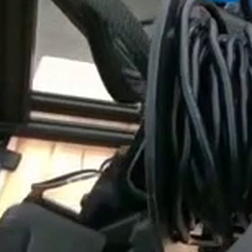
Operator: Say whether the point at column 26, row 187 sits closer to the lens than the point at column 125, row 230 does.
Robot: no
Operator: Say whether the point at column 31, row 120 sits closer to the lens than the point at column 149, row 13 does.
Robot: yes
Operator: Say whether the point at column 242, row 84 sits closer to the lens than the point at column 41, row 157 does.
Robot: yes
Operator: Not the pixel distance, the real one: how far is the point at column 41, row 157 from the point at column 242, row 84? Give it in centimetres. Just the number.
Robot: 59.2
Operator: Depth of the point at column 9, row 177 from the viewer? Give it in centimetres. Just the number.
Robot: 66.3
Operator: What's the 3D distance the point at column 125, row 230 to the point at column 31, row 120? Give it in centimetres. Just the number.
Robot: 55.8
